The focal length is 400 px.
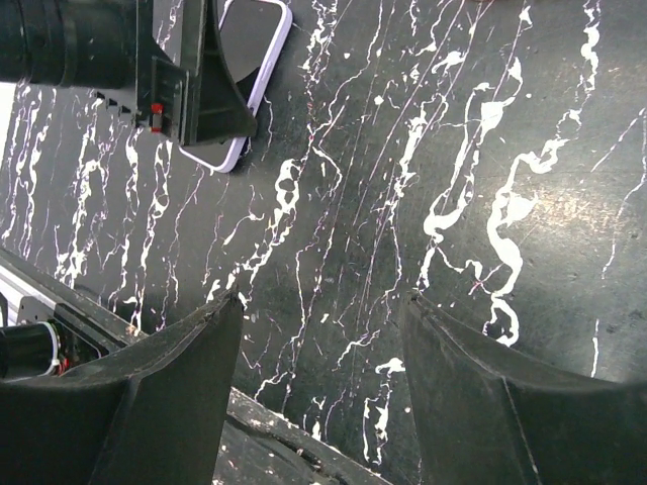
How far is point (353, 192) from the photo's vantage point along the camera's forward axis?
294 millimetres

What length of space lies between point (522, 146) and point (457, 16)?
0.100 m

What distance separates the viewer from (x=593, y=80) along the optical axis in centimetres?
22.1

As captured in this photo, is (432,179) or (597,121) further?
(432,179)

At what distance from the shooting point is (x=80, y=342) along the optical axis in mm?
457

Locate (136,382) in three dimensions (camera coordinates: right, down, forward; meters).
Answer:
(-0.032, 0.023, 0.068)

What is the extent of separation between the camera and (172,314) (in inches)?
15.20

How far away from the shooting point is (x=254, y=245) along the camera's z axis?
338mm

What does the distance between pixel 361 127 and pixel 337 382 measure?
7.44 inches

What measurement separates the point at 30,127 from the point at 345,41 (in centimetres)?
49.9

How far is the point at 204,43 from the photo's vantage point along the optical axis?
25.6 cm

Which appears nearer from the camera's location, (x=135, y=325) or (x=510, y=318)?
(x=510, y=318)

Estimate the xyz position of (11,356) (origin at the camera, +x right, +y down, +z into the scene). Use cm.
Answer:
(-34.0, 11.9, 42.7)

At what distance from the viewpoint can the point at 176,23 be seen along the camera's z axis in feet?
1.337

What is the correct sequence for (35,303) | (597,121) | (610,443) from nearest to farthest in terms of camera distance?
(610,443) → (597,121) → (35,303)

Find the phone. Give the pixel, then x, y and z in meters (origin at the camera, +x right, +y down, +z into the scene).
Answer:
(248, 51), at (-0.067, -0.174, 0.350)

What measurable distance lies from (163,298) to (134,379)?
0.349 meters

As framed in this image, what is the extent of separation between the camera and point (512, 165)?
0.240 m
